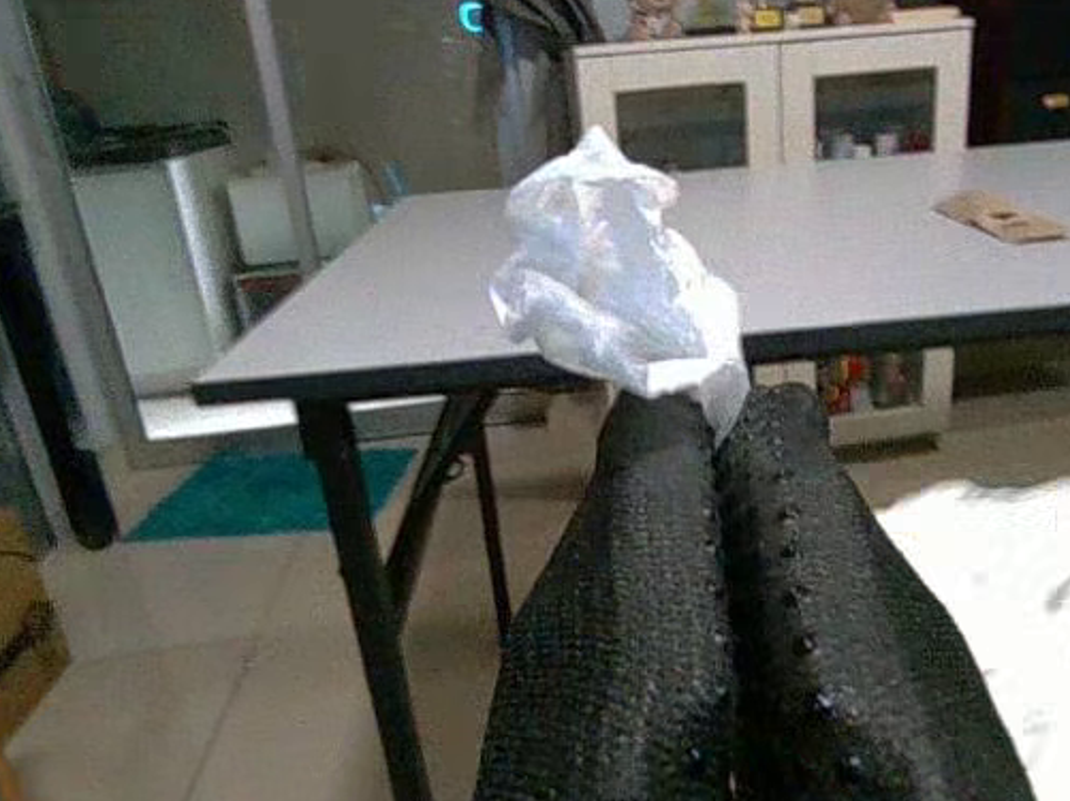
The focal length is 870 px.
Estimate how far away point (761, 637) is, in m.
0.062
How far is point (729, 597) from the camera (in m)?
0.067
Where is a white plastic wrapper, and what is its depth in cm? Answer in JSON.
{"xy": [607, 287], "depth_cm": 9.1}
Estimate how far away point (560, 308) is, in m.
0.091
